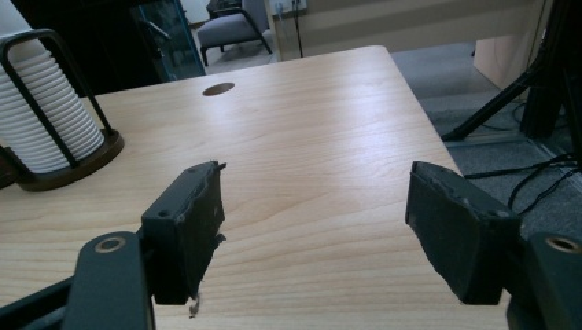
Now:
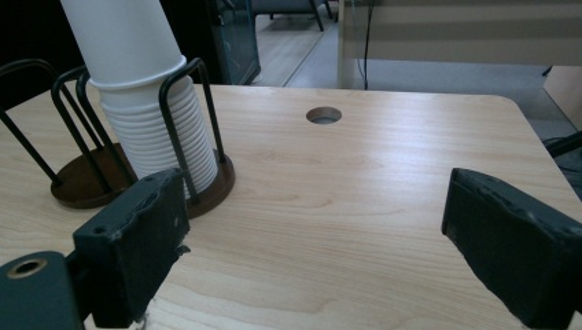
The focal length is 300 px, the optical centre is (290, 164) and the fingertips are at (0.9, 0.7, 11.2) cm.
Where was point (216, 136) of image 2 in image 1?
[100, 116]
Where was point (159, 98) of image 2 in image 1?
[2, 62]
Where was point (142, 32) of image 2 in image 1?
out of view
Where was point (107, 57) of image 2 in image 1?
out of view
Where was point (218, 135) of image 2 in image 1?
[102, 115]
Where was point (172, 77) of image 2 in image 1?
[10, 39]
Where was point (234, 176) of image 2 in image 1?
[121, 145]
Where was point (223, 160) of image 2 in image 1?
[111, 134]
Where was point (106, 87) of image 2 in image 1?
out of view
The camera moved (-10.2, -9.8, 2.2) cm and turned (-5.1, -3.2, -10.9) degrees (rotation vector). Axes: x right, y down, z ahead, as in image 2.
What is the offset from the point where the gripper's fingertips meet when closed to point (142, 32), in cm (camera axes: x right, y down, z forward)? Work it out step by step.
Same point in image 1: out of view, so can't triangulate
Depth: about 20.5 cm
Right of the camera = (x - centre x) * depth / focal length = (142 - 290) * 20.5 / 300 = -10.1 cm
Down from the camera = (y - centre y) * depth / focal length = (32 - 164) * 20.5 / 300 = -9.0 cm
From the fingertips = (right, down, depth) - fingertips = (-10.1, -9.0, 20.5) - (0.9, 0.7, 11.2) = (-11.0, -9.7, 9.3) cm
Would the fingertips close on that exact spot? no
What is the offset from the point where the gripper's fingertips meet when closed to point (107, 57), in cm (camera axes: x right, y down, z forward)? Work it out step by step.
Same point in image 1: out of view, so can't triangulate
Depth: about 20.6 cm
Right of the camera: about -12.7 cm
Down from the camera: about -7.5 cm
From the fingertips = (right, down, depth) - fingertips = (-12.7, -7.5, 20.6) - (0.9, 0.7, 11.2) = (-13.6, -8.2, 9.4) cm
Would the fingertips close on that exact spot? no
